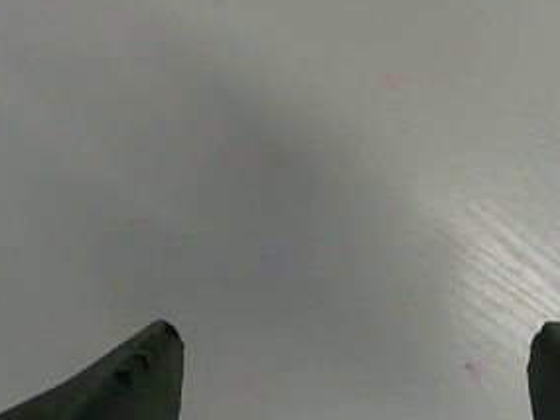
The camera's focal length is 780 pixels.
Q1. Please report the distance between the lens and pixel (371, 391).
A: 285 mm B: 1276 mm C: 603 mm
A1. A

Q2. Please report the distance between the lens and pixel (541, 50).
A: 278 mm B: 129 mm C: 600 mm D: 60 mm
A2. A

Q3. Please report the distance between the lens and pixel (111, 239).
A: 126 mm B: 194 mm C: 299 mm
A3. C

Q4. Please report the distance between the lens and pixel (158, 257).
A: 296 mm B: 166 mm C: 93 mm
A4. A

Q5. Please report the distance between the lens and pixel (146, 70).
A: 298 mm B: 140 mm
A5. A

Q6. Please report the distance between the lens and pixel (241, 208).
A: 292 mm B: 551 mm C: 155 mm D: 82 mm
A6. A

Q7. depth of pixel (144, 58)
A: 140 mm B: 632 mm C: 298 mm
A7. C

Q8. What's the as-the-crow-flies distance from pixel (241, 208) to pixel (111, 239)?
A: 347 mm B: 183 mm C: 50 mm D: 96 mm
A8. C

